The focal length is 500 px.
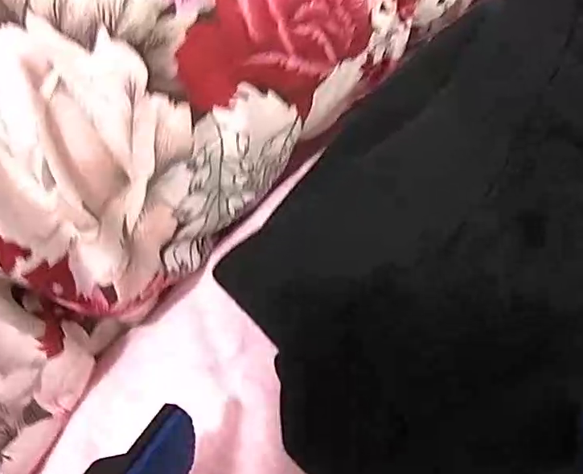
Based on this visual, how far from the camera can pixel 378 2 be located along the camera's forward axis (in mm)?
176

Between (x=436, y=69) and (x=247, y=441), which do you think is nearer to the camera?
(x=247, y=441)

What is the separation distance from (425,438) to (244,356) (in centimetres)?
6.2

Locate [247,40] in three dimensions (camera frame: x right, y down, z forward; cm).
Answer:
(-1.5, -5.9, 14.2)

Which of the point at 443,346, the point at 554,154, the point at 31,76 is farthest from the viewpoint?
the point at 554,154

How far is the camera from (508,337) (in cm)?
12.9

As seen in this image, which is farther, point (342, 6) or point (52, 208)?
point (342, 6)

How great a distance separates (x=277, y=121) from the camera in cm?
16.3

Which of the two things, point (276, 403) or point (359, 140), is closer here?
point (276, 403)

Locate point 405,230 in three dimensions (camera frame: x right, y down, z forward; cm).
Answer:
(3.4, -0.2, 14.7)

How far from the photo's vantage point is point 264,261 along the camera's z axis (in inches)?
6.11

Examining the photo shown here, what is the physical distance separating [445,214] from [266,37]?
3.09 inches

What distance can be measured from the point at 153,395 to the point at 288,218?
71mm

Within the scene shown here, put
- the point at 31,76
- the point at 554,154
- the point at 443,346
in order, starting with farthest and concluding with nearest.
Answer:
the point at 554,154 > the point at 443,346 > the point at 31,76

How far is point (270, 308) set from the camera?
0.150m

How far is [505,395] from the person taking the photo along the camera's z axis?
0.400 ft

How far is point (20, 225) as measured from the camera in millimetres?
107

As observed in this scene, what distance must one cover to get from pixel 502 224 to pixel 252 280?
0.264 feet

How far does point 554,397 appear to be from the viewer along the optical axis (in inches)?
4.64

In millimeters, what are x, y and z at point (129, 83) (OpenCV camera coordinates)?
(-44, -41, 123)

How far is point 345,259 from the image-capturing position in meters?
0.147

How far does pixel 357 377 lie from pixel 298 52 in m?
0.104
